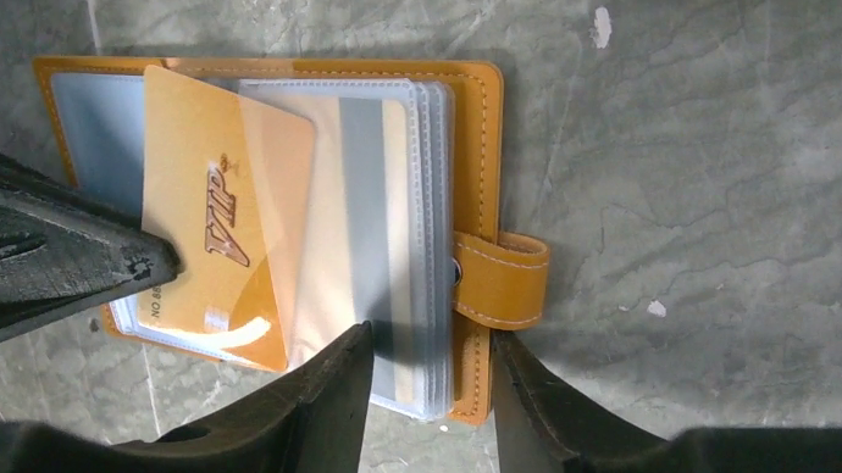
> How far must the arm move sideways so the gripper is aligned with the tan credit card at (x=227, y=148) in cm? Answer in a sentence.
The left-right offset of the tan credit card at (x=227, y=148) with respect to the end effector is 5.7 centimetres left.
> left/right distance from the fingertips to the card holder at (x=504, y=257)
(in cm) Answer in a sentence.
Laterally, the card holder at (x=504, y=257) lies away from the gripper tips by 1.9 centimetres right.
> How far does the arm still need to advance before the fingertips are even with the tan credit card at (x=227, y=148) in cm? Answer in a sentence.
The approach depth from the fingertips to the tan credit card at (x=227, y=148) is about 3.8 centimetres.
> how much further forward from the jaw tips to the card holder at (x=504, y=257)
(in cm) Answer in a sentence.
The approach depth from the fingertips to the card holder at (x=504, y=257) is about 0.5 centimetres.
